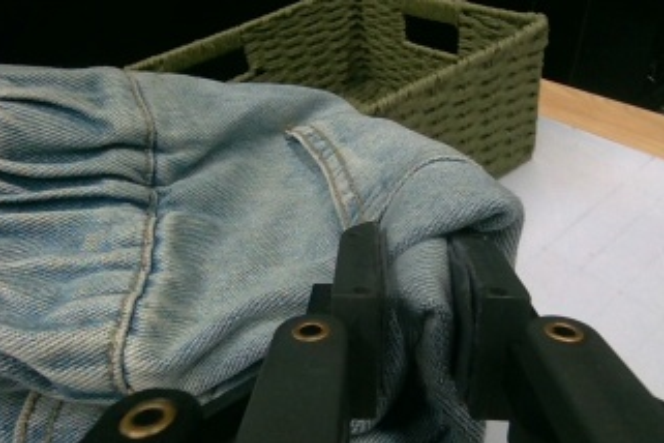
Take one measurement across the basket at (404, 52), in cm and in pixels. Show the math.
Physical size ≈ 32.0 cm
Edge pixels: (196, 40), (537, 97)
Apparent size = √((537 - 196)² + (97 - 40)²) = 346 px
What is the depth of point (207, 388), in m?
0.105
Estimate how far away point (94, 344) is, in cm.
9.8
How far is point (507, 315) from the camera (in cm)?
7.7
